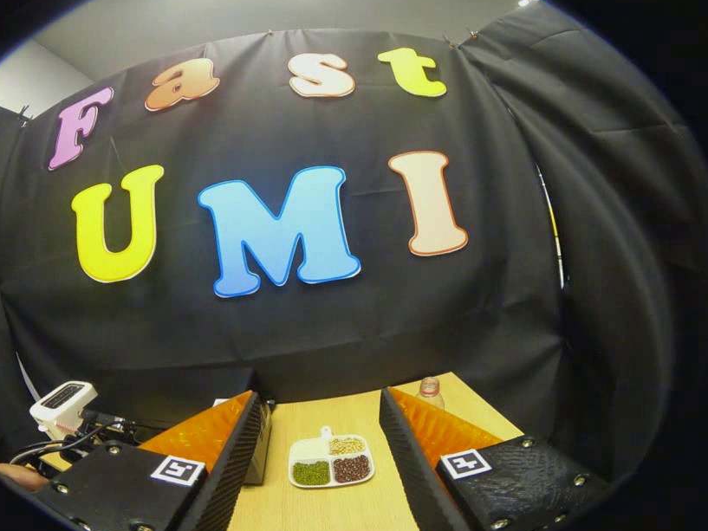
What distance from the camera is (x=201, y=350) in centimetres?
57.1

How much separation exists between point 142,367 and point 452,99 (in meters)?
1.275

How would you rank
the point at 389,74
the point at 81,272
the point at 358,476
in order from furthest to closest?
1. the point at 389,74
2. the point at 81,272
3. the point at 358,476

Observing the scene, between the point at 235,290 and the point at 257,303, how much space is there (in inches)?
2.44

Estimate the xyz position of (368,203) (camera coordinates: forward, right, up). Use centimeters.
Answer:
(64.1, 3.8, 16.7)

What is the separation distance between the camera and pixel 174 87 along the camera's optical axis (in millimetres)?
523

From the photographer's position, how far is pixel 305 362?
629 mm

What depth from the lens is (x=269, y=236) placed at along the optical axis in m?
0.594

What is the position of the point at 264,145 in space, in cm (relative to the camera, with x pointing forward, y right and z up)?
(58.6, -20.3, 33.1)

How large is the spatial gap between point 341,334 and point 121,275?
583 mm

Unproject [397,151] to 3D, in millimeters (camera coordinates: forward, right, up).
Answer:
(653, 120, 331)

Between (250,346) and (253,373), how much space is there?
0.101 meters

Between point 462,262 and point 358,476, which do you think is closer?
point 358,476

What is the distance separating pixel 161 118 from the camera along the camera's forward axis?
519mm

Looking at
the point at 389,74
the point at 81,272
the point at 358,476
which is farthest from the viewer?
the point at 389,74

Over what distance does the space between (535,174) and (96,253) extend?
1266 millimetres

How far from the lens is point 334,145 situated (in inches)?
24.49

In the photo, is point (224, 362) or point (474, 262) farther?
point (474, 262)

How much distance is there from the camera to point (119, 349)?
1.681 ft

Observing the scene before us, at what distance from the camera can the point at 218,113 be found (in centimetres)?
55.6

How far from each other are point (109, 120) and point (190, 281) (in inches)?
26.23

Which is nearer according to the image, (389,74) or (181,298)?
(181,298)

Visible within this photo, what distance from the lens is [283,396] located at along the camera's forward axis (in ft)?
2.047
